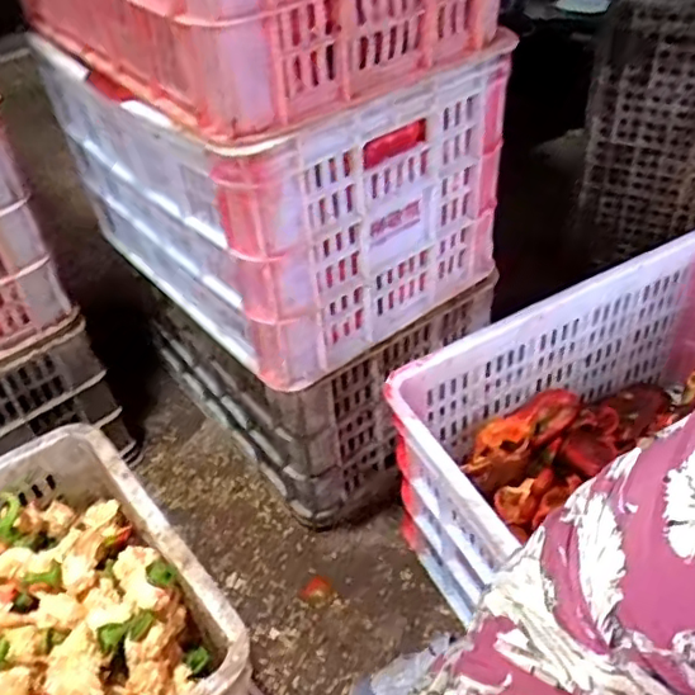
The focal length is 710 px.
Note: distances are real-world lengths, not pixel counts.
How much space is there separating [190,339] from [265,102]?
20.93 inches

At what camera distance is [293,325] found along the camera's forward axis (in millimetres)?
732

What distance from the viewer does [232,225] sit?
652 mm

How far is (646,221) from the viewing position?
117.3cm

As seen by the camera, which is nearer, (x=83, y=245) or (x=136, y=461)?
(x=136, y=461)

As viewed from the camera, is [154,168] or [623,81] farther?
[623,81]

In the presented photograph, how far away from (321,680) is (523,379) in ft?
1.440

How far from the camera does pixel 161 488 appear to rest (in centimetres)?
105.7

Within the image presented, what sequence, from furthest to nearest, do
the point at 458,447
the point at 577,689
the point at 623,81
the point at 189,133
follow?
1. the point at 623,81
2. the point at 458,447
3. the point at 189,133
4. the point at 577,689

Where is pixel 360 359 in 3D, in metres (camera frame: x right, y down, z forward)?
(0.016, 0.014, 0.829)

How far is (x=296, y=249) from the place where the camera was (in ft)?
2.200

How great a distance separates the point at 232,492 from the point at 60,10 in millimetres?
652

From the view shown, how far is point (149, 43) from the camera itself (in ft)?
1.970

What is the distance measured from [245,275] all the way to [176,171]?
11.8 centimetres

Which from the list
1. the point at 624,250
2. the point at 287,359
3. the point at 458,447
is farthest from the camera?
the point at 624,250

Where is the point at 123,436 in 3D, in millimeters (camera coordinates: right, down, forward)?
(-340, 136, 1078)

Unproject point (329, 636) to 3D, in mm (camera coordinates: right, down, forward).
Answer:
(-23, 354, 869)

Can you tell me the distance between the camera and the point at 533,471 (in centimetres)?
95.4

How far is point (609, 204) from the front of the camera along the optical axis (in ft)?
3.934

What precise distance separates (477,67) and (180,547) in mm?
546

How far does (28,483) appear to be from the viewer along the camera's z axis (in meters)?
0.743

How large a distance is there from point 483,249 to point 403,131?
0.794 ft

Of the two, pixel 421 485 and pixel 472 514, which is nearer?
pixel 472 514
